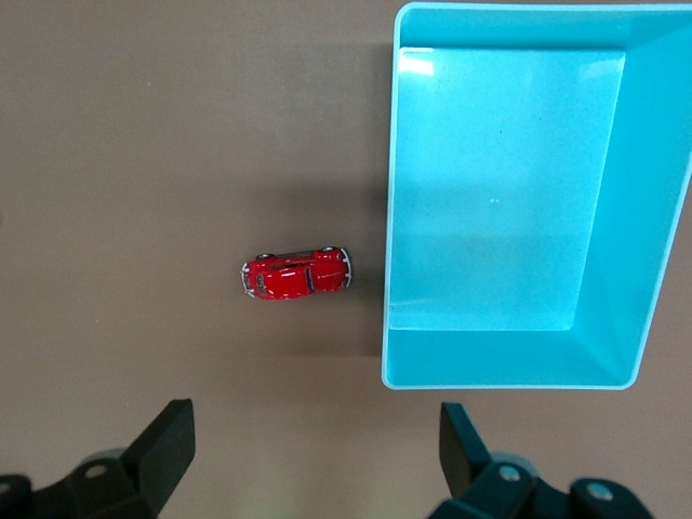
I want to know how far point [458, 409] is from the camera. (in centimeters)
Approximately 14.0 cm.

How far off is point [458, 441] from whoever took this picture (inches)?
Approximately 4.8 in.

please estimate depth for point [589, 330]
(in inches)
Approximately 17.1 in.

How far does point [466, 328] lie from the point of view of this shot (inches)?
Approximately 19.0 in.

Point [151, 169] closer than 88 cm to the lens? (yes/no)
Yes.

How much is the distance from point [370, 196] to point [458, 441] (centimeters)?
Approximately 33.6 cm.

